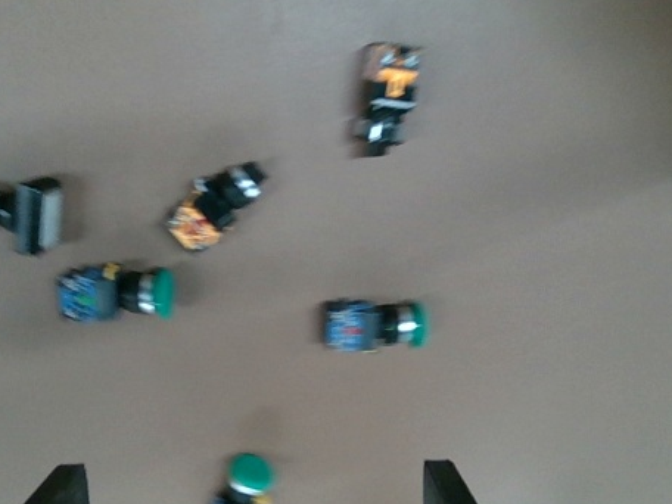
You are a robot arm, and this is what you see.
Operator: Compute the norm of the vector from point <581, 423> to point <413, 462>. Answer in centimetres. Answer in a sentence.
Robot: The direct distance between point <581, 423> and point <413, 462> works out to 16.5 cm.
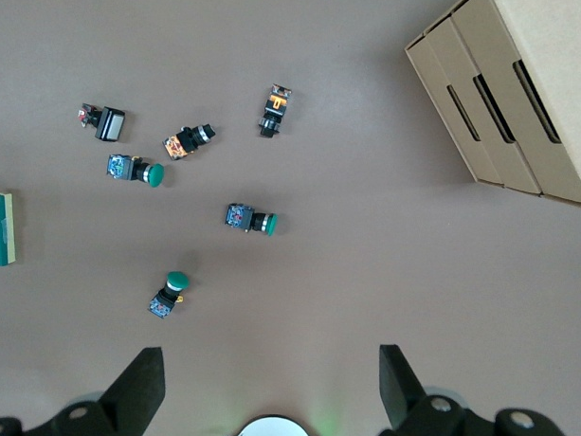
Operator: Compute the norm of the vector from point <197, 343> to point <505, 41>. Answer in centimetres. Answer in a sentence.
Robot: The direct distance between point <197, 343> and point <505, 41> works out to 63.1 cm.
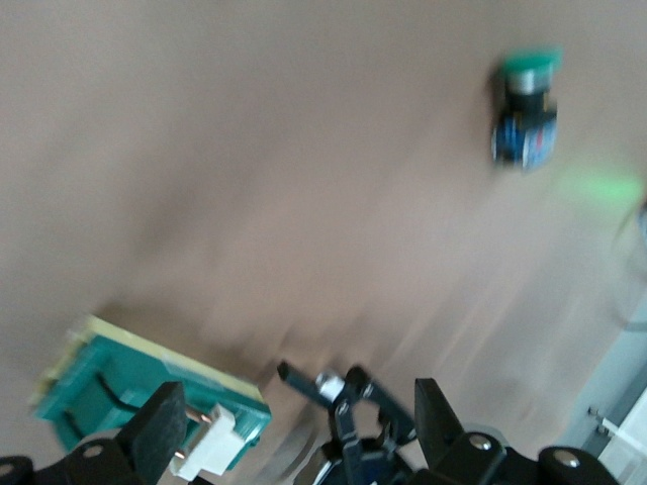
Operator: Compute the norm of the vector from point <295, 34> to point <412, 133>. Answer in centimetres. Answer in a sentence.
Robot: The direct distance between point <295, 34> and point <412, 133> works out to 10.1 cm.
